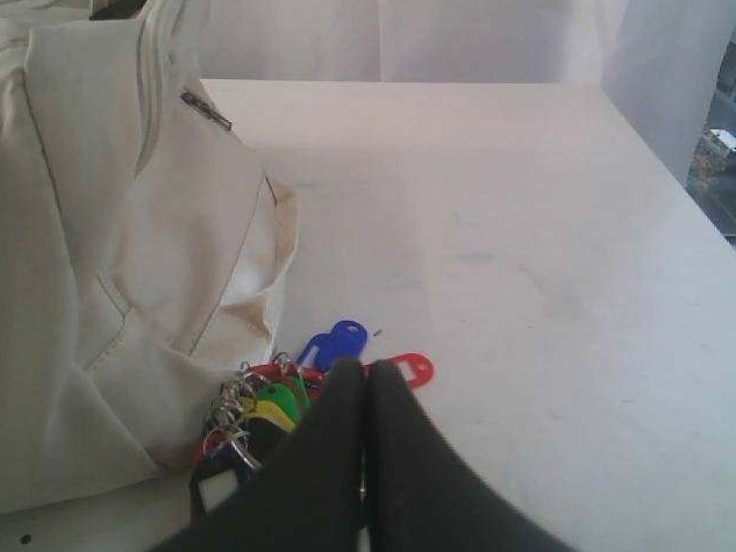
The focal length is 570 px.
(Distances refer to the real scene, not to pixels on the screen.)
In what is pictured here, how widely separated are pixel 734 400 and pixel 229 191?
32.0 cm

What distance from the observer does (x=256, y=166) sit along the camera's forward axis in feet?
1.423

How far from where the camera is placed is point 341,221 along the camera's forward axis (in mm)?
454

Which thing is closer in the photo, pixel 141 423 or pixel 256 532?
pixel 256 532

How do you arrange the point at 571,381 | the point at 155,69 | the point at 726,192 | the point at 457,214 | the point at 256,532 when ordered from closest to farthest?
the point at 256,532 < the point at 155,69 < the point at 571,381 < the point at 457,214 < the point at 726,192

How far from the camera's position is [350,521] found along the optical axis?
0.067 meters

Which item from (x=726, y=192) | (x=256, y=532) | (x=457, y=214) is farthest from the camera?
(x=726, y=192)

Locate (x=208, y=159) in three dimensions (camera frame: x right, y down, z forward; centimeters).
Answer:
(-10.4, -7.6, 37.0)

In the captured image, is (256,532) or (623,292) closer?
(256,532)

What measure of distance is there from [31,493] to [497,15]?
67.5cm

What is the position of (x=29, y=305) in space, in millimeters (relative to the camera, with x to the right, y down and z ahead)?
(-123, 10, 211)

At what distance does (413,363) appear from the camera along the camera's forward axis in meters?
0.338

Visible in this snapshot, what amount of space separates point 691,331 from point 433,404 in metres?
0.173

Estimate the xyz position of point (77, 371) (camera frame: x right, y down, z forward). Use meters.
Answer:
(-0.111, 0.036, 0.222)

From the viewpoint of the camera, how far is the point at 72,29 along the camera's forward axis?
8.77 inches

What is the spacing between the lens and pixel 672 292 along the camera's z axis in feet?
1.273

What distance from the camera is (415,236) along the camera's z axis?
43.7 cm

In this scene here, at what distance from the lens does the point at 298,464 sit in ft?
0.258

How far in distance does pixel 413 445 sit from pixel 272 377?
8.62 inches

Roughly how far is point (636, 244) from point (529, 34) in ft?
1.280

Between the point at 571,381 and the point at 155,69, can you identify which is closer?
the point at 155,69

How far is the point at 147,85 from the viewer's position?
0.778 ft

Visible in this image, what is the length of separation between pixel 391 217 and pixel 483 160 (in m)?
0.132
